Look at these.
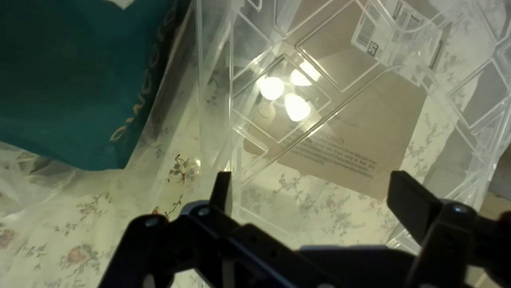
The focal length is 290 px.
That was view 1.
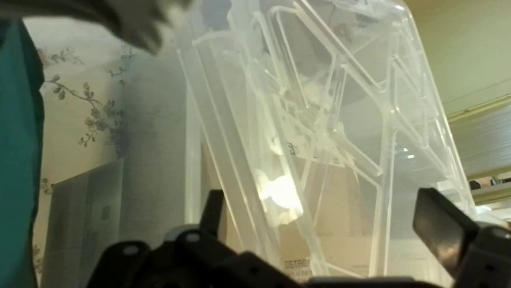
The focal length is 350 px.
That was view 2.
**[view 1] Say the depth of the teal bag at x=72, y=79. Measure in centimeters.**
26 centimeters

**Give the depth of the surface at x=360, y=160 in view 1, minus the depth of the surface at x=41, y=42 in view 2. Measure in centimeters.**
8 centimeters

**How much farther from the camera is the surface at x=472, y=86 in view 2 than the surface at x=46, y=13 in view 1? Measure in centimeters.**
184 centimeters

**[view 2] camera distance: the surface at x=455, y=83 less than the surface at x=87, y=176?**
no

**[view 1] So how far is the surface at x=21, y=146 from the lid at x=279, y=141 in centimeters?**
29 centimeters

